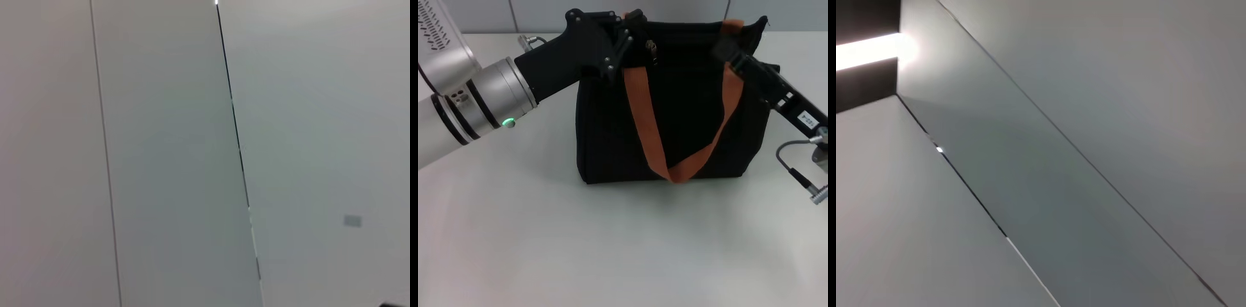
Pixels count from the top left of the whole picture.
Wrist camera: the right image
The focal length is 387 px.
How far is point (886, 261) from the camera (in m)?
0.871
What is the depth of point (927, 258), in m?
0.902
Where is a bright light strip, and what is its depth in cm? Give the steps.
Pixel: (868, 51)
Opposite edges: (864, 39), (869, 62)
Apparent span = √((869 − 864)² + (62 − 39)²) = 24 px
True span ≈ 10.9 cm
Depth = focal length × true span / apparent span = 387 × 10.9 / 24 = 175.8 cm
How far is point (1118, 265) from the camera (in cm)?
71.8
